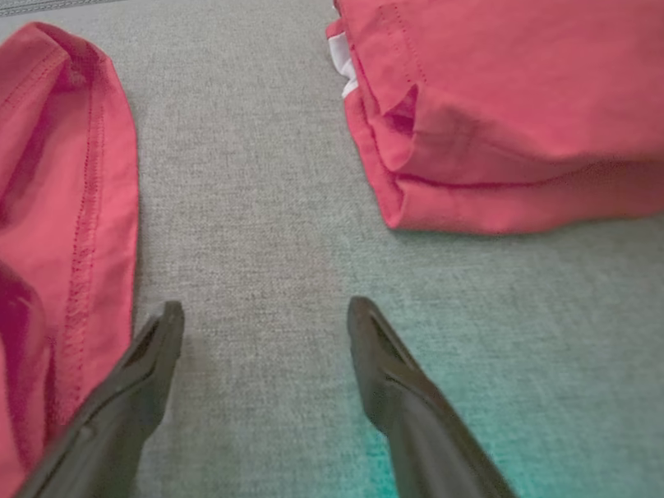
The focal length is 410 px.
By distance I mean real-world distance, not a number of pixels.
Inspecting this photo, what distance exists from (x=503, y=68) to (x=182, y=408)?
13.6 centimetres

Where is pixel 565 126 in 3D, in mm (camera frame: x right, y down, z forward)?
(63, -33, 126)

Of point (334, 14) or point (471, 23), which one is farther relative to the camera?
point (334, 14)

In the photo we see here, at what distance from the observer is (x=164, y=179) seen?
13.2cm

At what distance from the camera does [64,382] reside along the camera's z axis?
8.6 cm

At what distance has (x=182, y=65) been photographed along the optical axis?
183mm

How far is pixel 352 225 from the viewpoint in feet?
0.424

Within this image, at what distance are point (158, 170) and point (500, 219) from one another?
0.110 m

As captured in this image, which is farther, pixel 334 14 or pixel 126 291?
pixel 334 14

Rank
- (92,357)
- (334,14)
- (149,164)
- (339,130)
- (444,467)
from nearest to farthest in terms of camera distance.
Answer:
(444,467) < (92,357) < (149,164) < (339,130) < (334,14)

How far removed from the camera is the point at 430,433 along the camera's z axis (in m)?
0.070

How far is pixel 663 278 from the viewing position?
0.438ft

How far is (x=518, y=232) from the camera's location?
13.6 centimetres

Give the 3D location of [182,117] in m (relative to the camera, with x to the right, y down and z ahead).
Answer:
(-0.059, -0.052, 0.155)

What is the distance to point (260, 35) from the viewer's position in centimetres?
21.1

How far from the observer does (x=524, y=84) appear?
0.440 ft

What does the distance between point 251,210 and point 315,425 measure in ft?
0.222

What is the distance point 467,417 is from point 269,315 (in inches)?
2.10

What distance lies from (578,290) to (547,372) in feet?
0.098

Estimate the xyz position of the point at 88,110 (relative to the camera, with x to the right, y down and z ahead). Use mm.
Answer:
(-92, -53, 143)

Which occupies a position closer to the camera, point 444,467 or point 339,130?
point 444,467

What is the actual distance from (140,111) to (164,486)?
0.453 ft

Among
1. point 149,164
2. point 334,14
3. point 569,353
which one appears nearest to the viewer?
point 569,353
